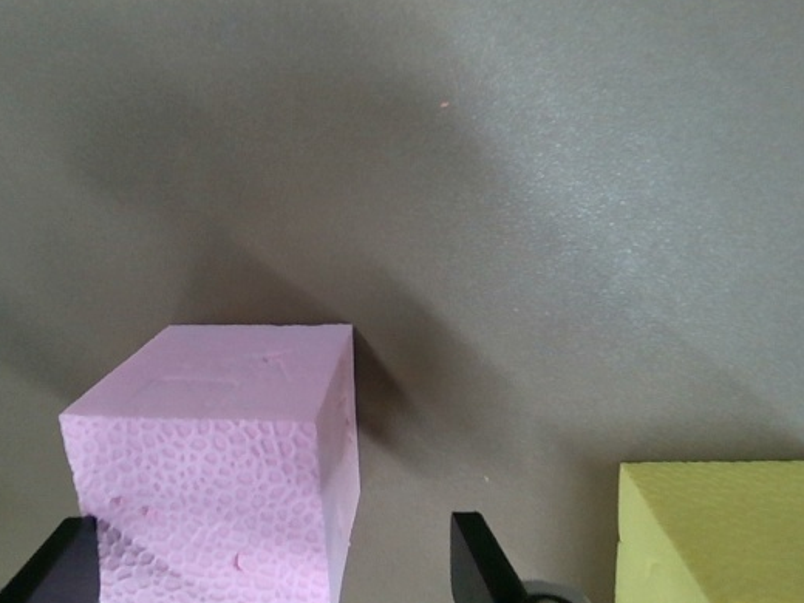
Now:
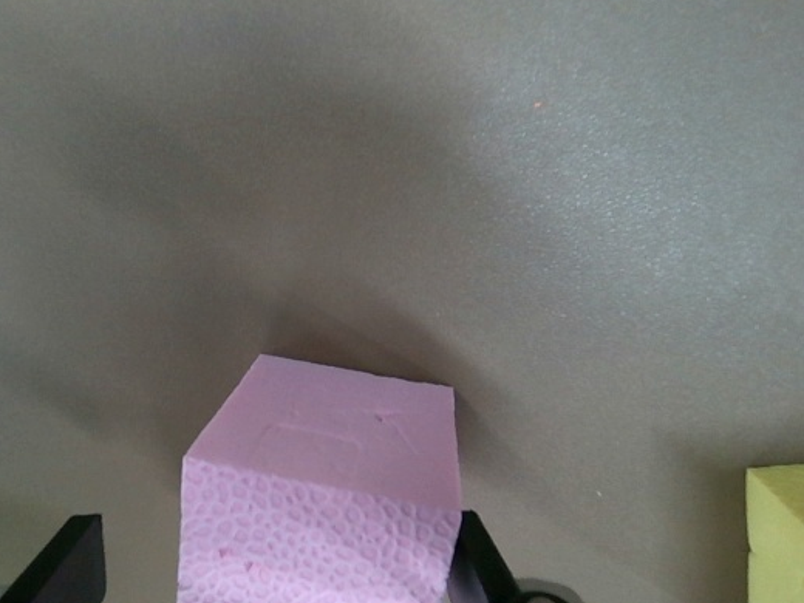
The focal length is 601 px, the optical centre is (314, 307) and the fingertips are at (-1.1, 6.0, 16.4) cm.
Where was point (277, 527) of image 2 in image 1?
[156, 467]
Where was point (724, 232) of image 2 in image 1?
[610, 240]
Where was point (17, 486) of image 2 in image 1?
out of view
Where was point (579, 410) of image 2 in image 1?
[471, 399]
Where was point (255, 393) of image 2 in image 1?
[149, 357]
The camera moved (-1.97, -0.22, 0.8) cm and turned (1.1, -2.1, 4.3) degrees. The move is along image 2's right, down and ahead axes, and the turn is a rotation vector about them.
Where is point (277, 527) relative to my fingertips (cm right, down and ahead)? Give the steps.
Match in image 1: (156, 467)
Lens distortion: small
Corrected for the turn = (156, 467) rotated by (-1.1, 2.1, -4.3) degrees = (191, 489)
Shift in x = 191 - 277 = -86 px
Pixels from centre = 191 - 314 = -123 px
Depth = (focal length * move right - pixels from centre * move ahead) / shift = (601 * (-1.97) - (-123) * 0.8) / (-86) = (-1183.97 - (-98.4)) / (-86) = -1085.57 / (-86) = 12.6 cm
Right of the camera = (x - centre x) * depth / focal length = (277 - 314) * 12.6 / 601 = -0.8 cm
Down from the camera = (y - centre y) * depth / focal length = (527 - 307) * 12.6 / 601 = 4.6 cm
From the fingertips = (right, down, depth) - fingertips = (-0.8, 4.6, 12.6) - (-1.1, 6.0, 16.4) = (0.3, -1.4, -3.8) cm
Would the fingertips close on that exact spot? maybe
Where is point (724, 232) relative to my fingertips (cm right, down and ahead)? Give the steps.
Match in image 1: (610, 240)
Lens distortion: small
Corrected for the turn = (610, 240) rotated by (-1.1, 2.1, -4.3) degrees = (632, 227)
Shift in x = 632 - 724 = -92 px
Pixels from centre = 632 - 314 = 318 px
Depth = (focal length * move right - pixels from centre * move ahead) / shift = (601 * (-1.97) - 318 * 0.8) / (-92) = (-1183.97 - 254.4) / (-92) = -1438.37 / (-92) = 15.6 cm
Right of the camera = (x - centre x) * depth / focal length = (724 - 314) * 15.6 / 601 = 10.6 cm
Down from the camera = (y - centre y) * depth / focal length = (232 - 307) * 15.6 / 601 = -1.9 cm
From the fingertips = (right, down, depth) - fingertips = (10.6, -1.9, 15.6) - (-1.1, 6.0, 16.4) = (11.7, -7.9, -0.8) cm
Would the fingertips close on that exact spot? no
